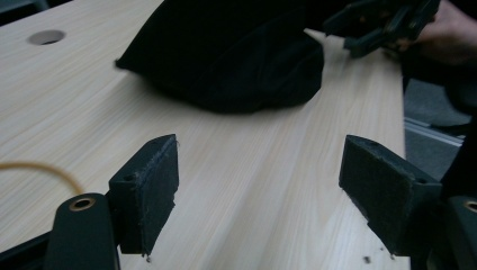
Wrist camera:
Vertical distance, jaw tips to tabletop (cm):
10.9
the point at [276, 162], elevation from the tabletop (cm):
0.0
